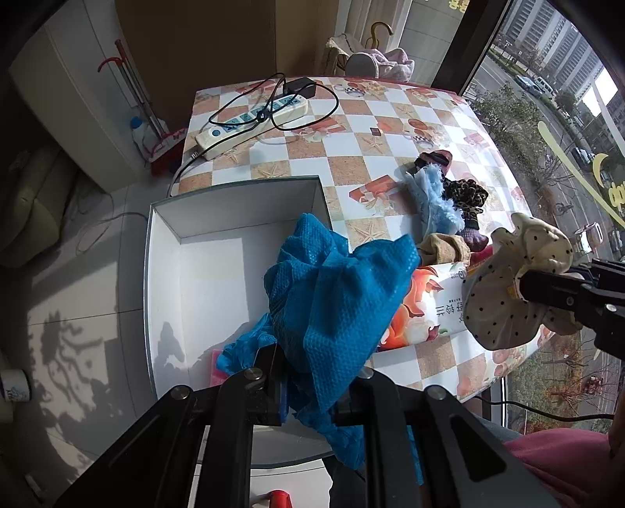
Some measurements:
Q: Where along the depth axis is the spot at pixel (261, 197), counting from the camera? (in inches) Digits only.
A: 11
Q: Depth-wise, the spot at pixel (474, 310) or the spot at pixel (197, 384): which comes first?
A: spot at pixel (474, 310)
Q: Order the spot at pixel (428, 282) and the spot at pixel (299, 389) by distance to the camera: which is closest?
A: spot at pixel (299, 389)
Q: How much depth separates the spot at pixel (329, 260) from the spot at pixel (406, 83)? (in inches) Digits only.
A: 16
